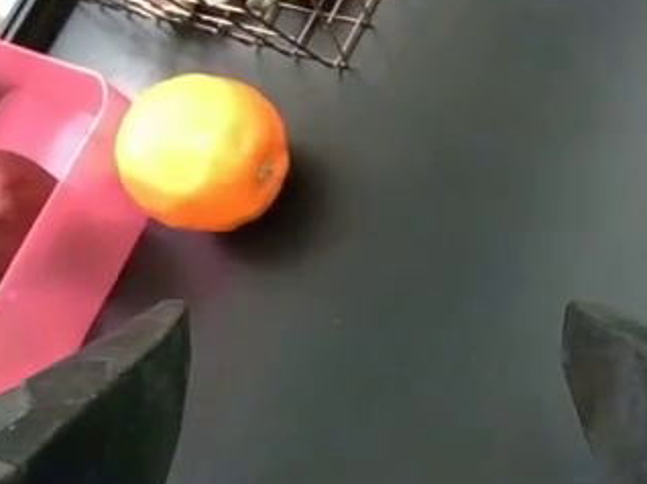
Could you tell me whether the orange @ [200, 149] would fit into a gap 6 inches wide? Yes or no?
Answer:
yes
How far does the orange @ [200, 149] lie from the point of view of this shot? (in inches) Say it as you would aloud.
Answer:
eleven inches
